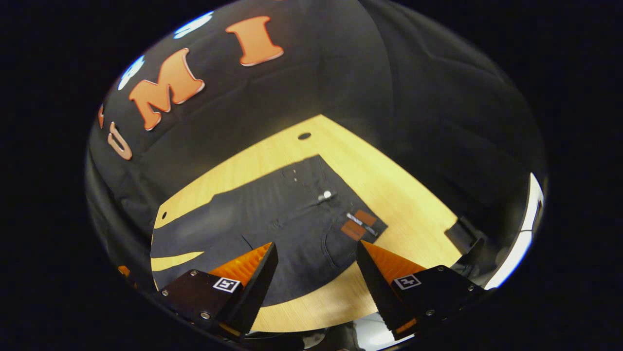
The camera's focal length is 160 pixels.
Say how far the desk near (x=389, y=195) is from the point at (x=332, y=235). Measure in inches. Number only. 6.5
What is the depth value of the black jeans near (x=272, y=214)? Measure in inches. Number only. 13.6
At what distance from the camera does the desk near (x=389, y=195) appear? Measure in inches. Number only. 12.6
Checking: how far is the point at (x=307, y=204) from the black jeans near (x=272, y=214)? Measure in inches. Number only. 3.4
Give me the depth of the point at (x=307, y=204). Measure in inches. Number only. 13.4
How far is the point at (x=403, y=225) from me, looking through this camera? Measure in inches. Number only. 10.0
